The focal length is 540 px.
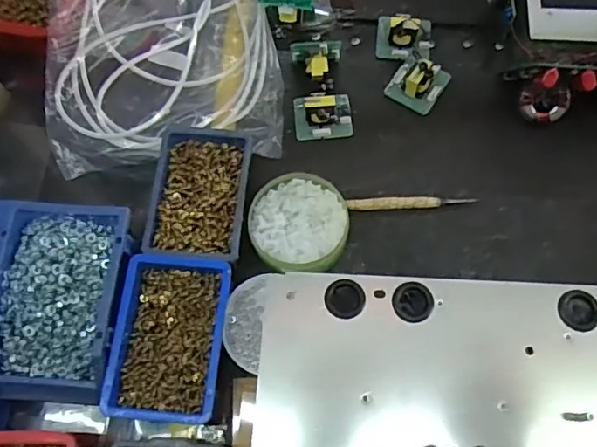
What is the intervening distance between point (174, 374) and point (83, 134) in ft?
0.955

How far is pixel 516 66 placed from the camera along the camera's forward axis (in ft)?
2.121

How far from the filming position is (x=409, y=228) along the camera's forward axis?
0.575 metres

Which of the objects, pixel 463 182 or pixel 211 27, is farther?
pixel 211 27

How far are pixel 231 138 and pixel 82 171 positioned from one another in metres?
0.182

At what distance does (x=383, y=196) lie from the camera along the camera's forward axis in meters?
0.584

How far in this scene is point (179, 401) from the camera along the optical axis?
18.99 inches

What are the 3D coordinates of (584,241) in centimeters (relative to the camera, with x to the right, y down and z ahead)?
(30.2, 1.9, 57.1)

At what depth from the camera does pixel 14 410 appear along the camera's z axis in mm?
528

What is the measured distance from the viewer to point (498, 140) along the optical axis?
608 millimetres

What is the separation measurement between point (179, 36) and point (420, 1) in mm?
301

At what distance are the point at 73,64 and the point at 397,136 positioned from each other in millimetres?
379

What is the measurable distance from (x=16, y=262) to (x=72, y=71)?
0.237m

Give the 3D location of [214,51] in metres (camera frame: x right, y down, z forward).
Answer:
(-0.103, -0.211, 0.659)

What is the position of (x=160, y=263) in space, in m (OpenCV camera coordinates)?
(-0.133, 0.038, 0.518)

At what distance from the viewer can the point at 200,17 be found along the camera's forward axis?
0.654 meters

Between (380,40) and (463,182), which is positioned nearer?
(463,182)

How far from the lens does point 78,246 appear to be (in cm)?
51.0

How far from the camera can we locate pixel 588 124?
61.3cm

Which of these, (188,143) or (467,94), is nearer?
(188,143)

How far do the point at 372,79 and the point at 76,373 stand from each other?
1.480ft
